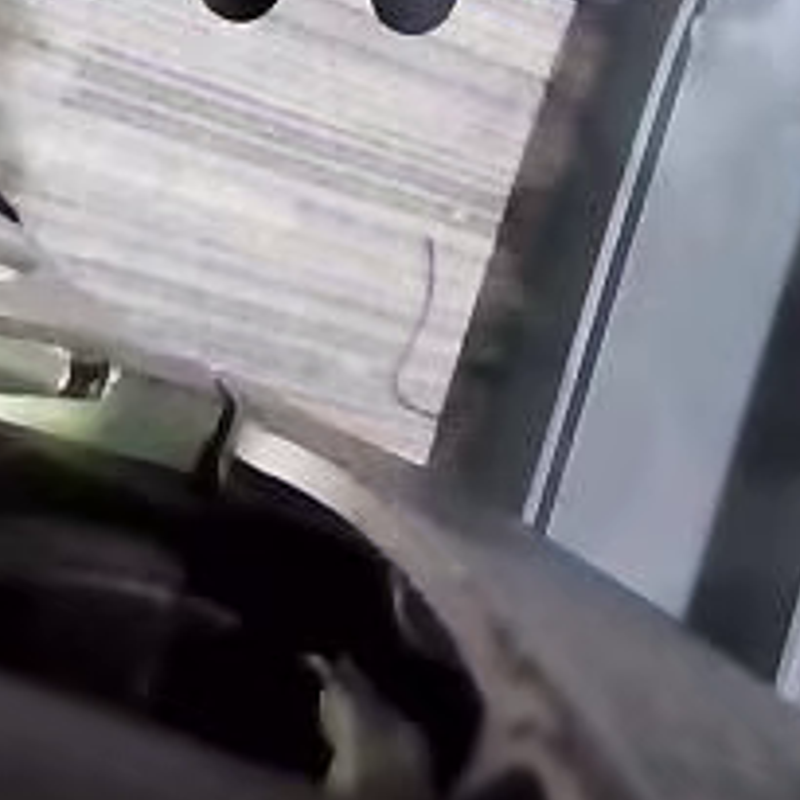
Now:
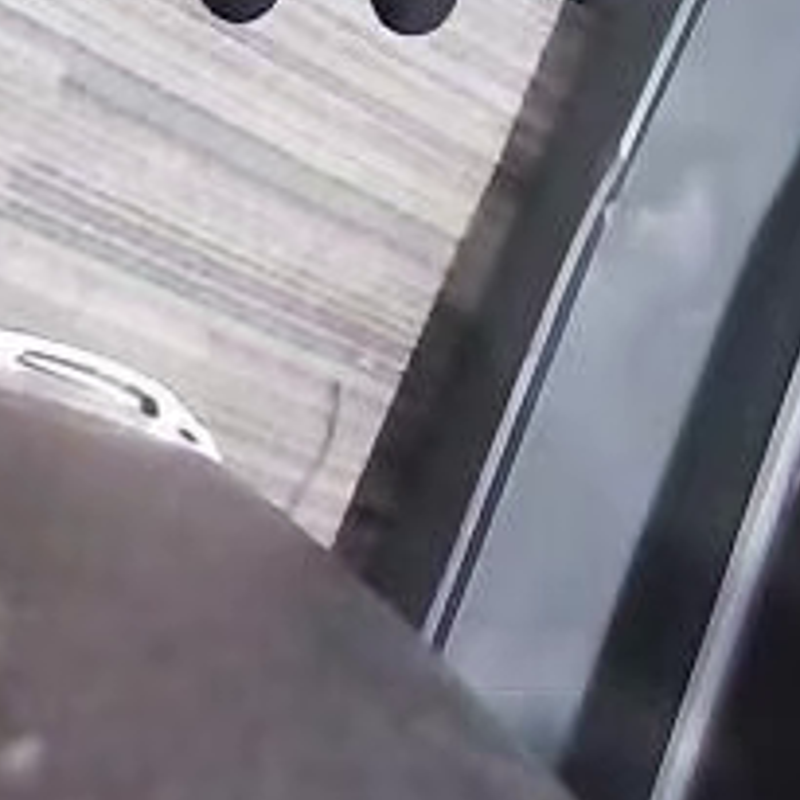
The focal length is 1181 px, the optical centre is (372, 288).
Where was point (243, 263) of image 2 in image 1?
[323, 127]
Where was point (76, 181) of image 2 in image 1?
[141, 61]
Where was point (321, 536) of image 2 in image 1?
[433, 394]
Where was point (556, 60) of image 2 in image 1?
out of view
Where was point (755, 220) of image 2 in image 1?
out of view
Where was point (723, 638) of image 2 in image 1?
out of view
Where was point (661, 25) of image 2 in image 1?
out of view
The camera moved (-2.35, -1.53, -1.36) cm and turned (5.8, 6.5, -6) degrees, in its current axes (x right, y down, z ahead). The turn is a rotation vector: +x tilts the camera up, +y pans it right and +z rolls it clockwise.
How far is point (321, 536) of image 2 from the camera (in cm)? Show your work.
Match in image 1: (433, 394)
Lens distortion: small
Corrected for the turn = (433, 394) rotated by (-5.8, -6.5, 6) degrees = (281, 515)
Parallax in x = 281 - 321 = -40 px
Pixels from centre = 281 - 372 = -91 px
Depth = (focal length × move right - pixels from centre × move ahead) / parallax = (1181 × (-2.35) - (-91) × (-1.36)) / (-40) = (-2775.35 - 123.76) / (-40) = -2899.11 / (-40) = 72.5 cm
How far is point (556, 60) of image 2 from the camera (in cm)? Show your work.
Match in image 1: out of view, so can't triangulate
Estimated depth ≈ 74.4 cm
